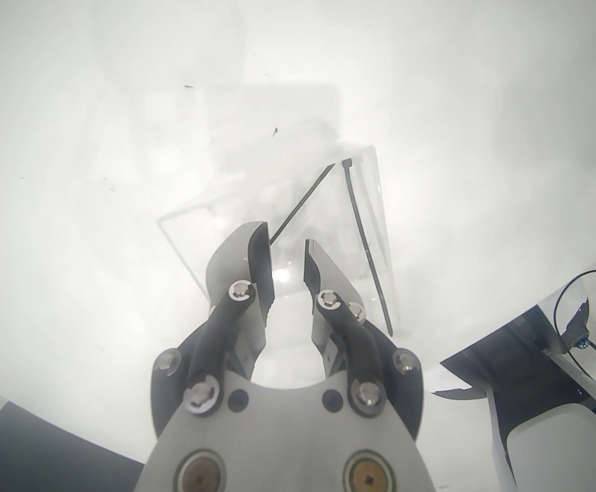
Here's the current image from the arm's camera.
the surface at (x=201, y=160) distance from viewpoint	13 cm
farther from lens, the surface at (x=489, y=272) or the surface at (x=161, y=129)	The surface at (x=489, y=272)
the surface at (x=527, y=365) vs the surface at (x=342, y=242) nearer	The surface at (x=342, y=242)
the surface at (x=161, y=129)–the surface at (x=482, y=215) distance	20 cm
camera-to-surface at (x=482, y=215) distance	13 cm
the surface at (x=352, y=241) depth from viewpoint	15 cm
